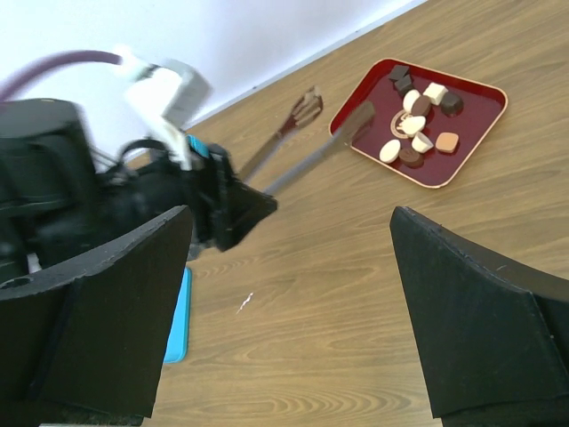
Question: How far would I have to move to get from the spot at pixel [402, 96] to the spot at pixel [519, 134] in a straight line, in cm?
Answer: 17.3 cm

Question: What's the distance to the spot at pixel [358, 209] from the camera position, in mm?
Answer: 501 mm

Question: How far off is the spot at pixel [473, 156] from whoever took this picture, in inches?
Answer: 17.4 in

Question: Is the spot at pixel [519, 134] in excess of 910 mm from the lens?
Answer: nope

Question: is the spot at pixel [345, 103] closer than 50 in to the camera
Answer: yep

